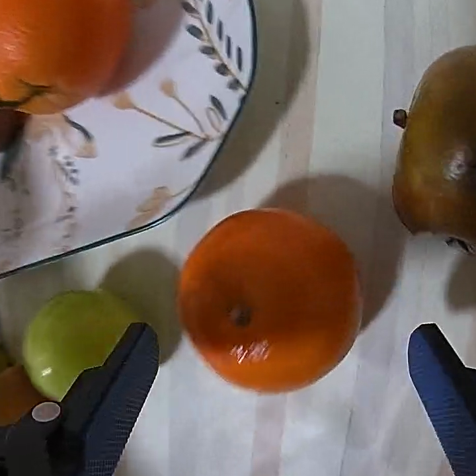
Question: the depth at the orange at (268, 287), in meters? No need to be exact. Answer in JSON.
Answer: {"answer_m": 0.11}

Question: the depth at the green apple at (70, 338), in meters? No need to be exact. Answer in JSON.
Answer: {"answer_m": 0.14}

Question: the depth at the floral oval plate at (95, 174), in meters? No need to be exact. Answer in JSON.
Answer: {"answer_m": 0.19}

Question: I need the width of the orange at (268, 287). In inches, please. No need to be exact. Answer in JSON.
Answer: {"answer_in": 2}

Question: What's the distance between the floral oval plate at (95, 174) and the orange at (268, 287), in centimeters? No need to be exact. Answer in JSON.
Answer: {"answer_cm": 12}

